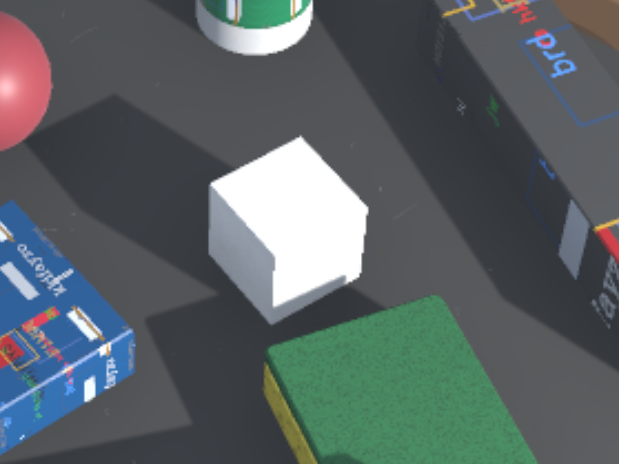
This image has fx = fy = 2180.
Question: What's the 3D distance pixel (247, 305) to pixel (23, 238) in millimeters?
Answer: 88 mm

Question: Along the viewing direction, how far away is pixel (16, 207) in millimeters?
Answer: 804 mm

Question: Estimate the distance between the camera and pixel (23, 238). (Unit: millimeters)
Answer: 795 mm

